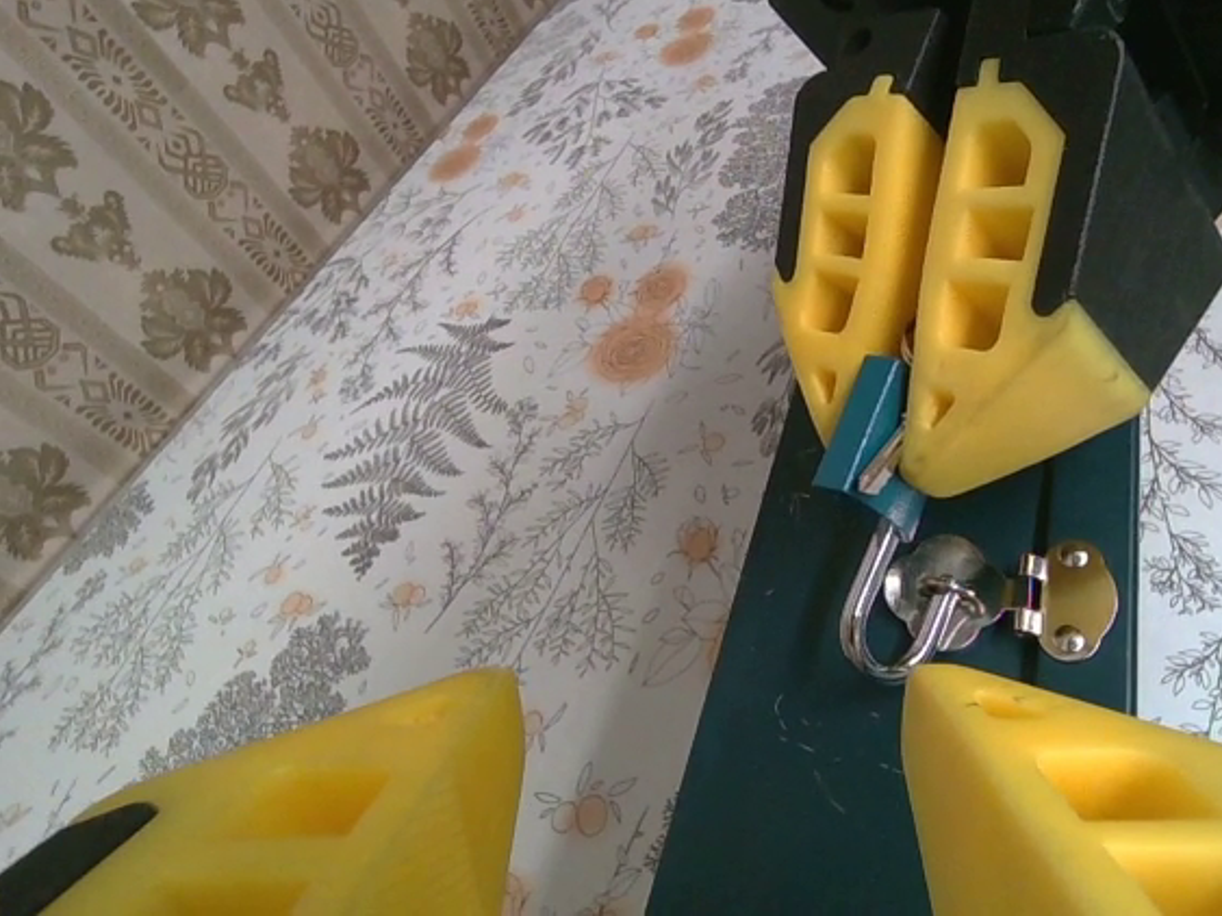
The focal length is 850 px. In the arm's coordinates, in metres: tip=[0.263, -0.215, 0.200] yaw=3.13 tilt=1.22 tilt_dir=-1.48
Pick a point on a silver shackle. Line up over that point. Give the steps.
Silver shackle: at (862, 615)
Going straight down, the gripper lands at: (802, 863)
Error right in the picture ≈ 0.016 m
Error up in the picture ≈ 0.036 m
Picture right, in the arm's axes = (cos(yaw), sin(yaw)) = (cos(3.13), sin(3.13)) = (-1.000, 0.012)
Picture up, in the arm's axes = (-sin(yaw), cos(yaw)) = (-0.012, -1.000)
Move = error right × picture right + error up × picture up = 0.016 × (-1.000, 0.012) + 0.036 × (-0.012, -1.000) = (-0.016, -0.036) m
New position = tip + move = (0.263, -0.215) + (-0.016, -0.036) = (0.247, -0.251) m
Length of the move = √((-0.016)² + (-0.036)²) = 0.039 m
Lined up before the move (within 0.02 m)? 0.039 ≥ 0.02, so no
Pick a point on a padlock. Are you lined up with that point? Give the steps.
Padlock: at (875, 454)
Going straight down, the gripper lands at: (802, 863)
Error right in the picture ≈ 0.023 m
Error up in the picture ≈ 0.045 m
Picture right, in the arm's axes = (cos(yaw), sin(yaw)) = (cos(3.13), sin(3.13)) = (-1.000, 0.012)
Picture up, in the arm's axes = (-sin(yaw), cos(yaw)) = (-0.012, -1.000)
Move = error right × picture right + error up × picture up = 0.023 × (-1.000, 0.012) + 0.045 × (-0.012, -1.000) = (-0.024, -0.045) m
New position = tip + move = (0.263, -0.215) + (-0.024, -0.045) = (0.239, -0.260) m
Length of the move = √((-0.024)² + (-0.045)²) = 0.051 m
Lined up (within 0.02 m)? 0.051 ≥ 0.02, so no
